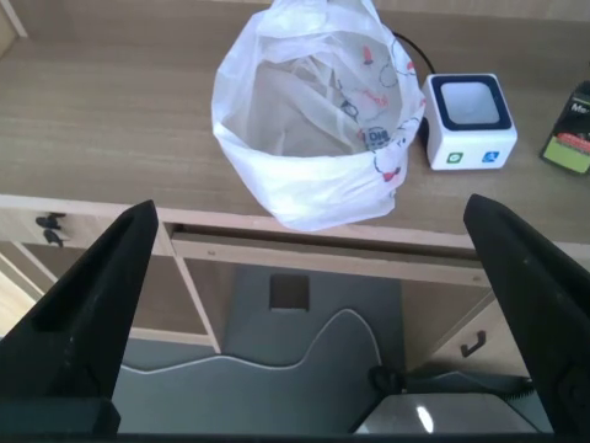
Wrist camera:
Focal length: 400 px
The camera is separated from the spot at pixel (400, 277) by 59.9 cm.
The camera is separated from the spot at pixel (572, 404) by 8.5 cm.
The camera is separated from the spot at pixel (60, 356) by 7.2 cm.
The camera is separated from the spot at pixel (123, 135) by 54.2 cm.
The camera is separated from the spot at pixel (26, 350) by 7.3 cm.
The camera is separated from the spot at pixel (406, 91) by 50.9 cm.
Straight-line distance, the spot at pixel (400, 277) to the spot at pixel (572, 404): 52.5 cm.
